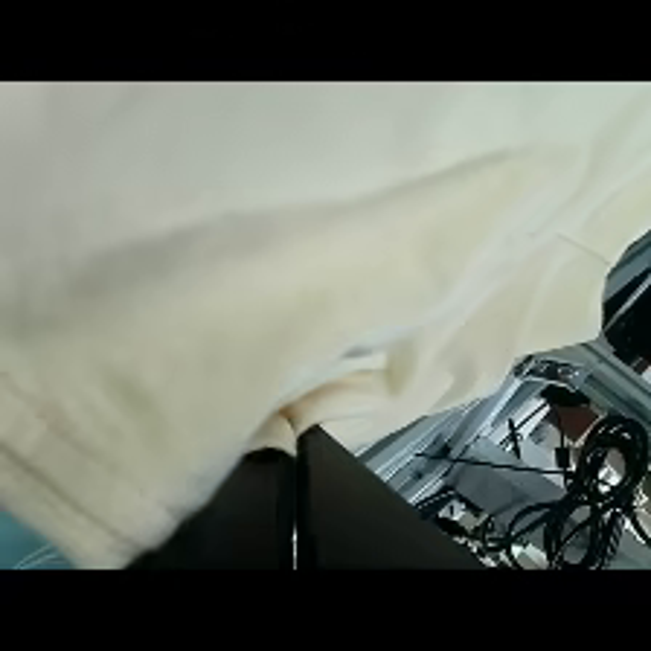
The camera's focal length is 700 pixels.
(1) Please report the distance between the lens and pixel (527, 530). I need it in meters. Roughly is fine.
Solution: Around 0.46 metres.
(2) Measure pixel (542, 539) to pixel (478, 489), straight line. I need it in meters. Roughly is fine.
Solution: ~0.06 metres
(3) distance from camera to pixel (573, 539), in meters? Roughly is fine.
Solution: Roughly 0.44 metres.
(4) Tell me how far into the scene pixel (585, 527) sits, measured from the camera. I need it in meters. Roughly is fine.
Solution: 0.44 metres or so.
(5) how far away is pixel (478, 489) from the camera in this shot
I need it in meters. Roughly is fine.
Solution: Approximately 0.50 metres.
